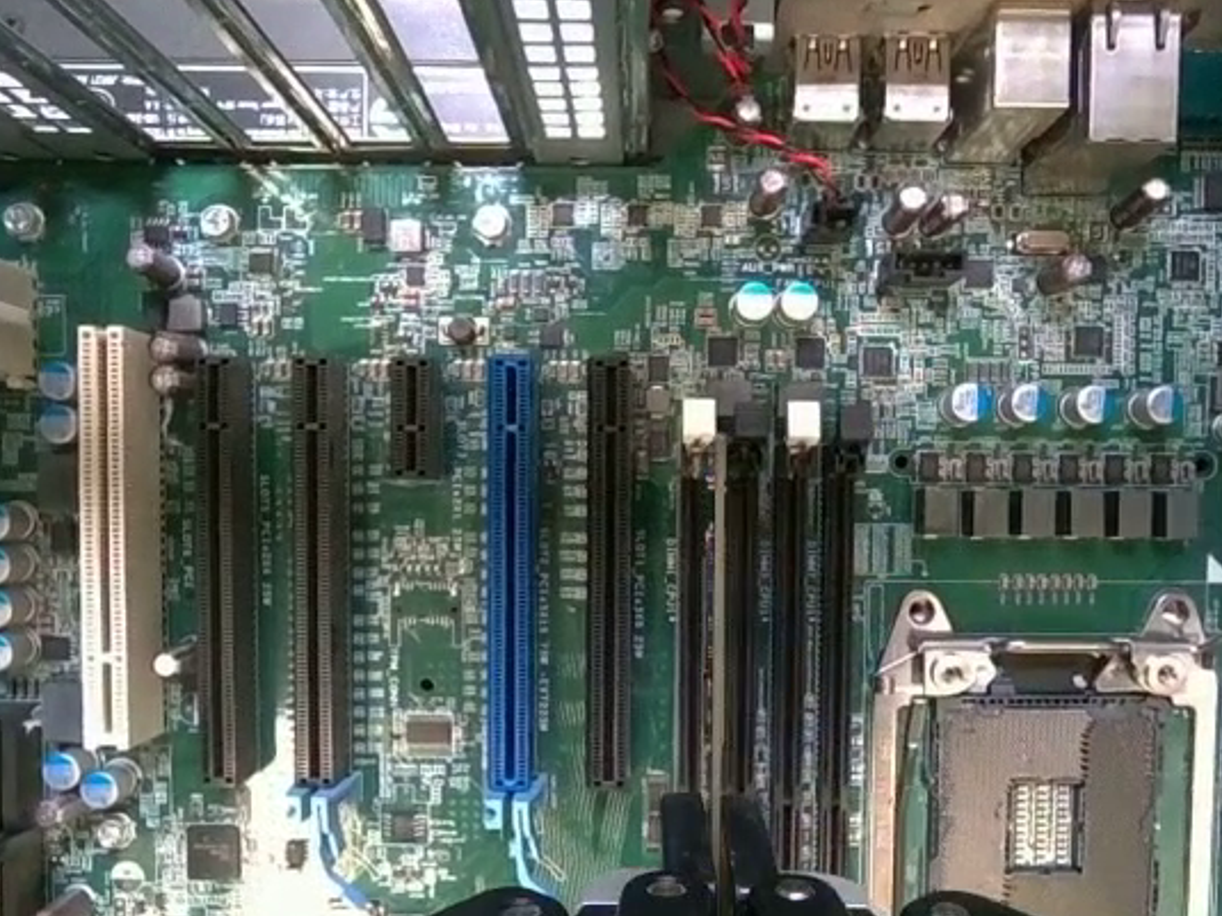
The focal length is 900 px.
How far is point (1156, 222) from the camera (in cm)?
19.3
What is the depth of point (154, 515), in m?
0.190
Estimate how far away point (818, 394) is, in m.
0.193
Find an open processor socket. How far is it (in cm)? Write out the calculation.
Pixel: (1047, 791)
Edge pixels: (871, 788), (1214, 788)
Size in the image = 1214 - 871 = 343 px
True size ≈ 7.6 cm
Distance = focal length × true size / size in the image = 900 × 7.6 / 343 = 19.9 cm
